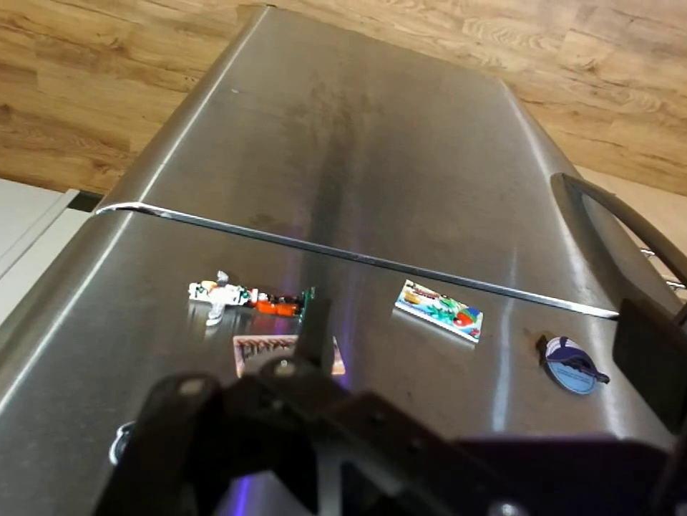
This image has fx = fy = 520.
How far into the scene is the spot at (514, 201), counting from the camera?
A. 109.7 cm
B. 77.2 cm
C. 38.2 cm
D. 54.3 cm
B
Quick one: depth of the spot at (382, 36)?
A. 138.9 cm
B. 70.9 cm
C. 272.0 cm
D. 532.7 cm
A
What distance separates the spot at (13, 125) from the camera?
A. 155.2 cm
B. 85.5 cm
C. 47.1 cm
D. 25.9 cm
A
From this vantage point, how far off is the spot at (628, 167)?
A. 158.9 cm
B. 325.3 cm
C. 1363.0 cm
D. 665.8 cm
A
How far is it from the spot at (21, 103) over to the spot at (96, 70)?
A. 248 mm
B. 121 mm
A
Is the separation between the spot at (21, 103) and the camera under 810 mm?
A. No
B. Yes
A
